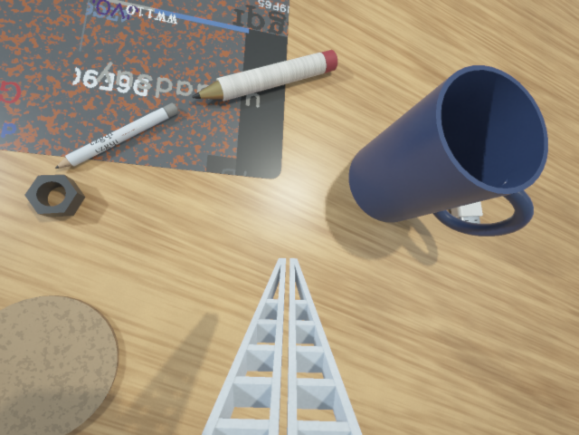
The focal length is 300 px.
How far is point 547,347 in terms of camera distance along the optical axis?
0.281 meters

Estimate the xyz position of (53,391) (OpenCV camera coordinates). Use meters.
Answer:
(-0.147, 0.108, 0.186)

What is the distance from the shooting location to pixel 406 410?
0.788 ft

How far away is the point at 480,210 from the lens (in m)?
0.273

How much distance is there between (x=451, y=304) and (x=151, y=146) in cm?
28.4

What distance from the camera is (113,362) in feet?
0.642

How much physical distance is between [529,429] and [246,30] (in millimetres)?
430

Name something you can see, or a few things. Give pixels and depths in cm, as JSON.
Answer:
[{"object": "marker", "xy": [270, 76], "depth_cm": 24.1}, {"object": "nut", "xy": [44, 189], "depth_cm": 20.0}, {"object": "pen", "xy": [118, 136], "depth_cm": 21.4}, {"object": "mug", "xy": [478, 139], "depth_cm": 21.3}, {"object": "coaster", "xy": [53, 364], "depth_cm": 18.8}]

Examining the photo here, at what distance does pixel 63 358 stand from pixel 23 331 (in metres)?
0.030

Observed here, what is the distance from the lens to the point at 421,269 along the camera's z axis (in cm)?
26.3

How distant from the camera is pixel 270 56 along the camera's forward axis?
0.262 m

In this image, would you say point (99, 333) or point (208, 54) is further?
point (208, 54)

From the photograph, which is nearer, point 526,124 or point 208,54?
point 526,124

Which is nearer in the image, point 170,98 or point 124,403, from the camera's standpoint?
point 124,403

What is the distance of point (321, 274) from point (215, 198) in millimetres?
103

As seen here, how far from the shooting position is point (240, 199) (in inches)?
9.29

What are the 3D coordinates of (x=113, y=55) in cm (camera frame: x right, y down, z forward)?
(-13.6, -12.5, 23.0)

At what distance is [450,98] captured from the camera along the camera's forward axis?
19.8 centimetres
